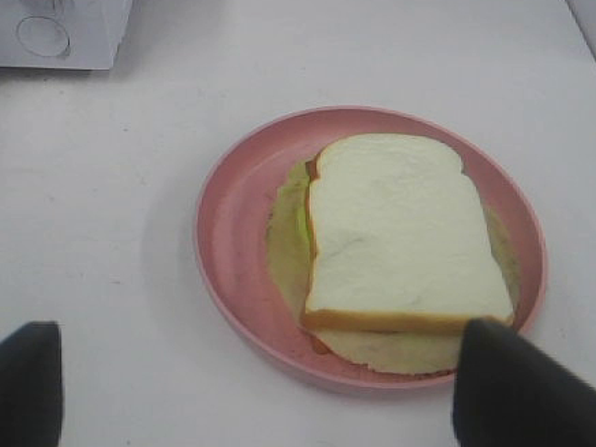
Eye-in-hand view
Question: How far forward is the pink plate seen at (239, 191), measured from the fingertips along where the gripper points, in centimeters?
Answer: Close to 31.5 cm.

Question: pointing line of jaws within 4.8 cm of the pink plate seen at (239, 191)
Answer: No.

